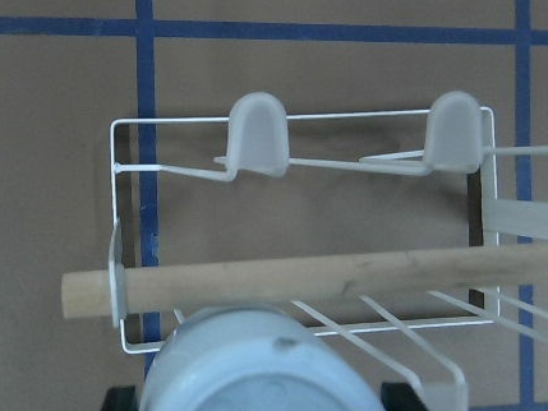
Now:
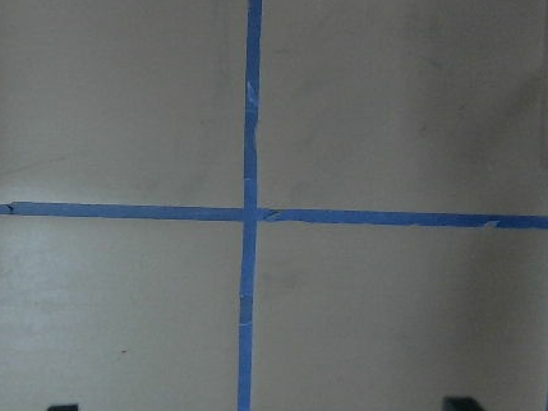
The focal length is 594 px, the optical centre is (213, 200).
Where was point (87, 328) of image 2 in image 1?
out of view
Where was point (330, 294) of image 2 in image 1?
out of view
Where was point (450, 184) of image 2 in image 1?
out of view
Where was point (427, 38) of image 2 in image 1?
out of view
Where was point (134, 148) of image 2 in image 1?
out of view
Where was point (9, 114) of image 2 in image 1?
out of view
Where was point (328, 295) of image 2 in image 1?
out of view
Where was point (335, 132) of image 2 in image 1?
out of view
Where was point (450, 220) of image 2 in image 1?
out of view
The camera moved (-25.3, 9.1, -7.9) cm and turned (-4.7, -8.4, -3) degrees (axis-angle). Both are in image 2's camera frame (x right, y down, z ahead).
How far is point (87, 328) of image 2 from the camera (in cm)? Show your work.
Same point in image 1: out of view, so can't triangulate
Depth: about 45.6 cm
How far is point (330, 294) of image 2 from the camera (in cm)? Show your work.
Same point in image 1: out of view, so can't triangulate
Depth: about 44.9 cm
